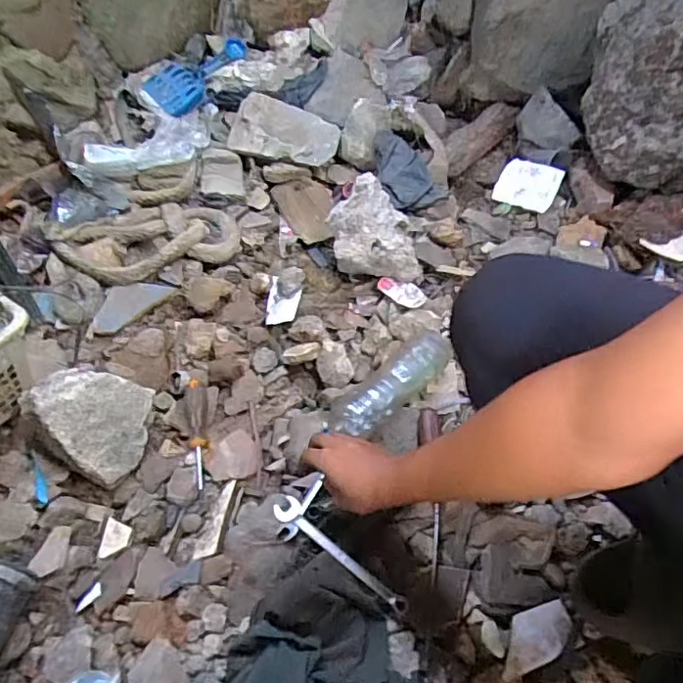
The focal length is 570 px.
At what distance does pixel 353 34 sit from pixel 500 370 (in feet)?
3.06

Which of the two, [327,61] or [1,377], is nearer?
[1,377]

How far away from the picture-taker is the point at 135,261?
903 millimetres

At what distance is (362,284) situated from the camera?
920 mm

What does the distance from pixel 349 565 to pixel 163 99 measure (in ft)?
2.83

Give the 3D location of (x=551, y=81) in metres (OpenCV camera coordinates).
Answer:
(0.385, -0.477, 1.040)

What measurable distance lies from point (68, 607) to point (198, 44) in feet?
3.28

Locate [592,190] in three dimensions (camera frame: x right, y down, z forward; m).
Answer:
(0.417, -0.251, 0.942)

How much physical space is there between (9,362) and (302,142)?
613mm

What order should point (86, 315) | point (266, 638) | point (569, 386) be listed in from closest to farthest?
point (569, 386) → point (266, 638) → point (86, 315)

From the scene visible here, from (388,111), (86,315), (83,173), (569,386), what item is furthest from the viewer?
(388,111)

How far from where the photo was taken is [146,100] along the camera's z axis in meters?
1.03

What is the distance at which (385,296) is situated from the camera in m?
0.89

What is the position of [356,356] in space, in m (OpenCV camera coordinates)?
(0.023, 0.023, 0.846)

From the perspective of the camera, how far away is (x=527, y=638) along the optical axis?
1.997ft

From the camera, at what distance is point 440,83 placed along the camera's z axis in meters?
1.11

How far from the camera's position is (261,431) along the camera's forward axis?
77.6cm

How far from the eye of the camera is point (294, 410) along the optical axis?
31.42 inches

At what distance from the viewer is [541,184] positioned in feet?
3.22

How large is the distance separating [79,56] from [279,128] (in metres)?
0.35

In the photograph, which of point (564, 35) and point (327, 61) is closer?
point (564, 35)

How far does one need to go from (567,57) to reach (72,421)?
3.266ft

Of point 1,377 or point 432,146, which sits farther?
point 432,146
